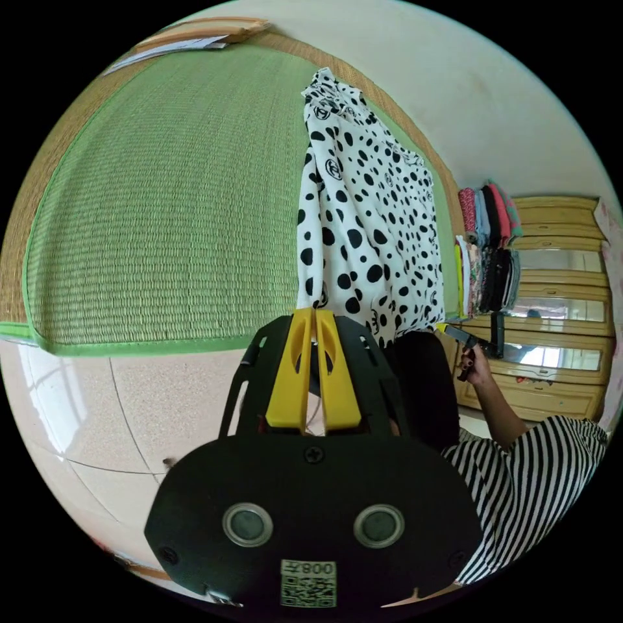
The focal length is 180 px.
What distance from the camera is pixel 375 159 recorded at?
297mm

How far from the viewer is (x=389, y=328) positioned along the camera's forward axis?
29.5 centimetres

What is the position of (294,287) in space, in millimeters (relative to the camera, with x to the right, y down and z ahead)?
(-21, -33, 202)

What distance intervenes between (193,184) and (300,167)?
0.144 metres

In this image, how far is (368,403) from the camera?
6.6 centimetres

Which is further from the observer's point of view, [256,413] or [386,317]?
[386,317]

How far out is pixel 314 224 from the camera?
0.194 m

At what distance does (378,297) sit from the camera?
10.32 inches

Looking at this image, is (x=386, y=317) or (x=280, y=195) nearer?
(x=280, y=195)

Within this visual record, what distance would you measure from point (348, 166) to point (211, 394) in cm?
82.7

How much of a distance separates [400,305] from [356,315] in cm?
13.2

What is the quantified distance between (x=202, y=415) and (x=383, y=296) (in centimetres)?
78.2

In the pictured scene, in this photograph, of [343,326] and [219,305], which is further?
[219,305]

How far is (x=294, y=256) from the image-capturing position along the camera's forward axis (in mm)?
201

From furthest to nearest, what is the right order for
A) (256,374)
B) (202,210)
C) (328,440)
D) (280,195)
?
(280,195), (202,210), (256,374), (328,440)

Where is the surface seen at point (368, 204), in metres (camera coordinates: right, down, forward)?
(0.096, -0.196, 0.273)

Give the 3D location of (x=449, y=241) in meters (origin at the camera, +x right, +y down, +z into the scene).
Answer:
(0.560, -0.314, 0.589)

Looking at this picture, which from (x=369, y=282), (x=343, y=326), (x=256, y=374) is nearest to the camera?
(x=256, y=374)

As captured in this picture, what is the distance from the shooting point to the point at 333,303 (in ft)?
0.725

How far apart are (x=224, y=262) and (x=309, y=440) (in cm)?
16.4

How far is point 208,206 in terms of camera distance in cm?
14.3

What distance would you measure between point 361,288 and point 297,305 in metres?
0.099

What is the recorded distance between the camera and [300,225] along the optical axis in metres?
0.200
